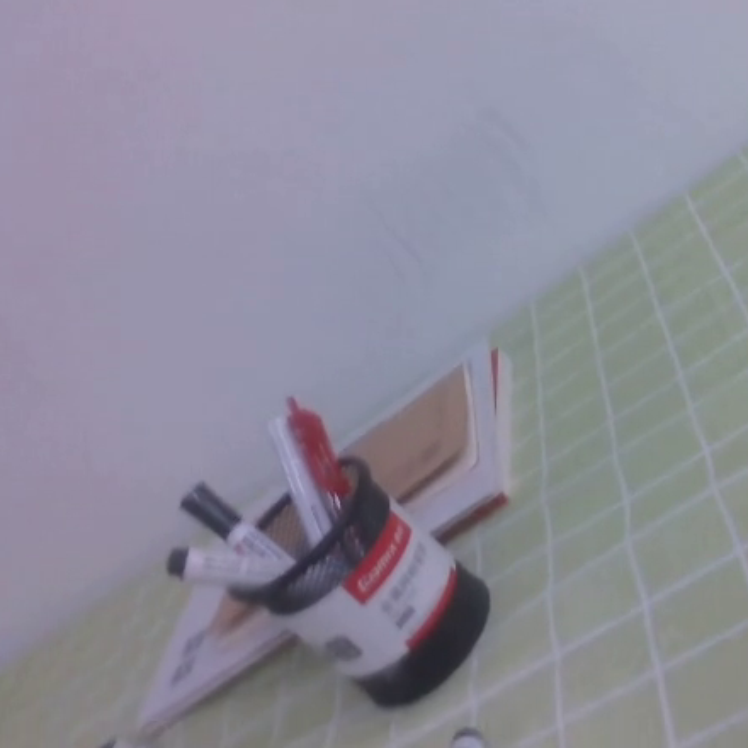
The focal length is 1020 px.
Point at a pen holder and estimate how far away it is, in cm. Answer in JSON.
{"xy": [378, 595], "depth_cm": 48.0}
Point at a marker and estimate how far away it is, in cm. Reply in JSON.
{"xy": [192, 565], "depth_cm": 47.7}
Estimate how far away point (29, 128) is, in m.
0.732
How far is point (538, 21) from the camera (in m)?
0.700
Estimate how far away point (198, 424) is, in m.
0.857
